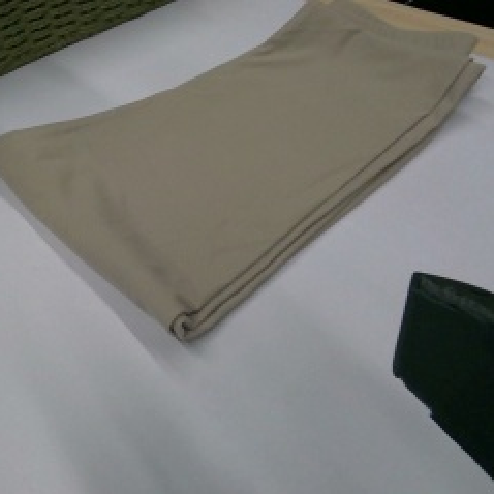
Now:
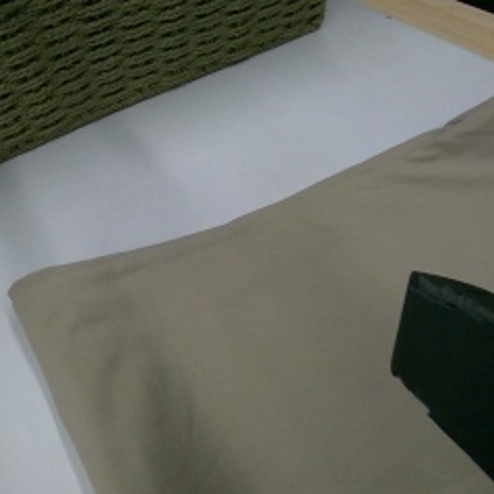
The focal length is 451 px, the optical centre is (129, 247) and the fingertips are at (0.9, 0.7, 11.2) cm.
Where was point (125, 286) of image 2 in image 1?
[70, 138]
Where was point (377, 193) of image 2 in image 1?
[236, 74]
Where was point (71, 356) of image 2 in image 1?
[38, 175]
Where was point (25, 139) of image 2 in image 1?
out of view
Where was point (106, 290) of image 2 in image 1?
[57, 140]
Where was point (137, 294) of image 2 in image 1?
[79, 142]
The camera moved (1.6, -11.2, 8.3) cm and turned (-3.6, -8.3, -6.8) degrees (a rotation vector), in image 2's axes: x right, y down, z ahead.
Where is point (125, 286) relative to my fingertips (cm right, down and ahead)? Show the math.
Match in image 1: (70, 138)
Lens distortion: small
Without the rotation = (70, 138) rotated by (3.6, 8.3, 6.8) degrees = (150, 106)
Shift in y = 106 - 286 = -180 px
Pixels from centre = 106 - 247 = -141 px
Depth = (focal length · move down - pixels from centre · move ahead) / shift = (451 · (-11.2) - (-141) · 8.3) / (-180) = (-5051.2 - (-1170.3)) / (-180) = -3880.9 / (-180) = 21.6 cm
Right of the camera = (x - centre x) · depth / focal length = (125 - 129) · 21.6 / 451 = -0.2 cm
Down from the camera = (y - centre y) · depth / focal length = (286 - 247) · 21.6 / 451 = 1.9 cm
From the fingertips = (right, down, depth) - fingertips = (-0.2, 1.9, 21.6) - (0.9, 0.7, 11.2) = (-1.1, 1.2, 10.4) cm
Between the fingers? no
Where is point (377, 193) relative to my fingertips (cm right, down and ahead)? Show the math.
Match in image 1: (236, 74)
Lens distortion: small
Without the rotation = (236, 74) rotated by (3.6, 8.3, 6.8) degrees = (335, 50)
Shift in y = 50 - 193 = -143 px
Pixels from centre = 50 - 247 = -197 px
Depth = (focal length · move down - pixels from centre · move ahead) / shift = (451 · (-11.2) - (-197) · 8.3) / (-143) = (-5051.2 - (-1635.1)) / (-143) = -3416.1 / (-143) = 23.9 cm
Right of the camera = (x - centre x) · depth / focal length = (377 - 129) · 23.9 / 451 = 13.1 cm
Down from the camera = (y - centre y) · depth / focal length = (193 - 247) · 23.9 / 451 = -2.9 cm
From the fingertips = (right, down, depth) - fingertips = (13.1, -2.9, 23.9) - (0.9, 0.7, 11.2) = (12.2, -3.6, 12.7) cm
Between the fingers? no
